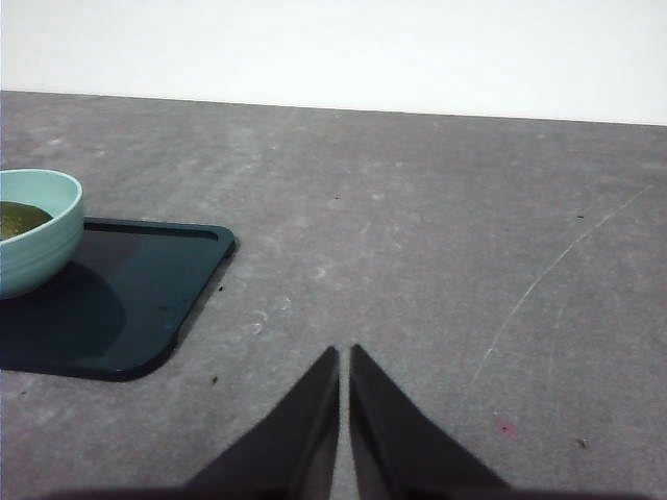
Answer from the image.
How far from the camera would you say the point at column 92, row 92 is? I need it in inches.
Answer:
Roughly 29.3 inches.
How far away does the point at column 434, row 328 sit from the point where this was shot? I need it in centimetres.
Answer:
Roughly 30.3 centimetres from the viewpoint.
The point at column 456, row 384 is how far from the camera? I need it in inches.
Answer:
I'd say 10.4 inches.
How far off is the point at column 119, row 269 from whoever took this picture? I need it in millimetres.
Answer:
The camera is 351 millimetres from the point at column 119, row 269.
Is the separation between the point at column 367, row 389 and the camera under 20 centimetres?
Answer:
yes
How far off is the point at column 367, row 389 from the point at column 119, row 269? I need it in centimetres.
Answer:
Around 30.7 centimetres, point to point.
